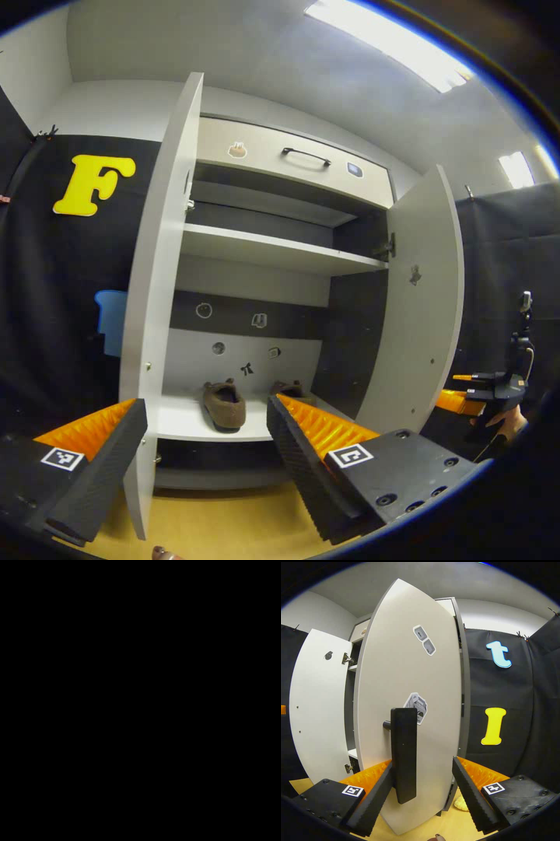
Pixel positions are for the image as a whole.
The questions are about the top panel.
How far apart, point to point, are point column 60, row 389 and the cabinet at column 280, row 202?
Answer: Roughly 43.4in.
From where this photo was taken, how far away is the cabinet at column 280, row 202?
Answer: Approximately 26.0in.
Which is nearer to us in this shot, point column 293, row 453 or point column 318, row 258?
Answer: It's point column 293, row 453.
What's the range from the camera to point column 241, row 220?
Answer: 28.5in, roughly.
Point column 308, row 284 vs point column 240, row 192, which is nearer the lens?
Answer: Pretty sure it's point column 240, row 192.
